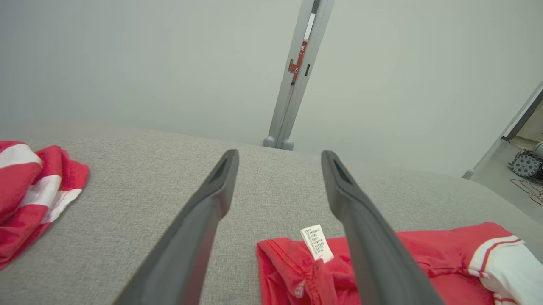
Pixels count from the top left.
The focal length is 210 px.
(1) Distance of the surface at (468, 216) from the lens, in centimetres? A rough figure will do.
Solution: The depth is 35 centimetres.
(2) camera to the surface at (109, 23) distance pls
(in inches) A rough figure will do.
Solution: About 20 inches from the camera.
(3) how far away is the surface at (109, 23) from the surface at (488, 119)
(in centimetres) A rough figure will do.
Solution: Straight line: 135 centimetres.
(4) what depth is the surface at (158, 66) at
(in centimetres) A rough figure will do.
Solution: 57 centimetres, roughly.
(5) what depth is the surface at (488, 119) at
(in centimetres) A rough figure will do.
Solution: The camera is 81 centimetres from the surface at (488, 119).
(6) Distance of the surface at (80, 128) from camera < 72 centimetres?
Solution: yes
